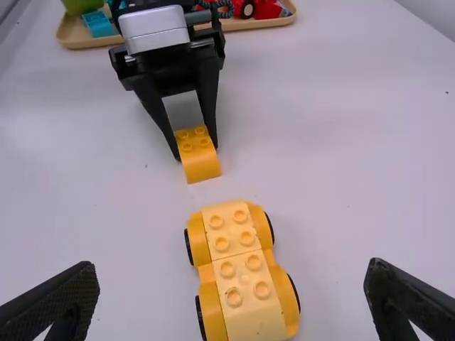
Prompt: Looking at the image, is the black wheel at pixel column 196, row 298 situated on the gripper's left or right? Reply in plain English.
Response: For alignment with the black wheel at pixel column 196, row 298, the direction of travel is left.

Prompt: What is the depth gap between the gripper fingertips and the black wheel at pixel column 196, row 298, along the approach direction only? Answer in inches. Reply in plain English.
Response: Depth-wise, along the approach, the black wheel at pixel column 196, row 298 lies in front of the fingers by 1.9 inches.

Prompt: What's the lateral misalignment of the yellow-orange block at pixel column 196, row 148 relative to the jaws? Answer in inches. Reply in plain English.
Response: Measured left/right from the fingertips, the yellow-orange block at pixel column 196, row 148 sits 1.2 inches to the left.

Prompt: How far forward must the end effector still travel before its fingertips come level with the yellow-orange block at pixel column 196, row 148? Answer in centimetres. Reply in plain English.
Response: The approach-axis offset between the TCP and the yellow-orange block at pixel column 196, row 148 is 16.5 centimetres.

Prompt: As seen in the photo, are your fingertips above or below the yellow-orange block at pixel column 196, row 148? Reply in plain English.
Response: The fingertips appear below the yellow-orange block at pixel column 196, row 148 in the photo.

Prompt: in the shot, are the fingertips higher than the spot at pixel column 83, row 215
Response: No.

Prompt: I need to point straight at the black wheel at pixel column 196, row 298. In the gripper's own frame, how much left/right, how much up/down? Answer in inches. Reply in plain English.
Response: In the end effector's frame, pointing the fingers straight at the black wheel at pixel column 196, row 298 calls for a shift of 0.8 inches to the left and 2.7 inches down.

